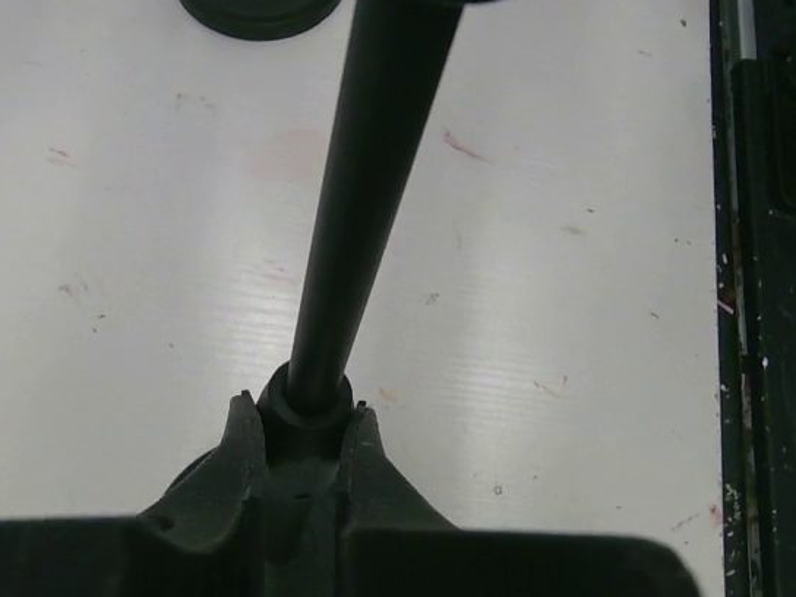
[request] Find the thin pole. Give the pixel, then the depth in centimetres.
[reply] (359, 211), 8.2cm
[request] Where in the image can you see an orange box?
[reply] I can't answer that: there isn't an orange box in the photo.
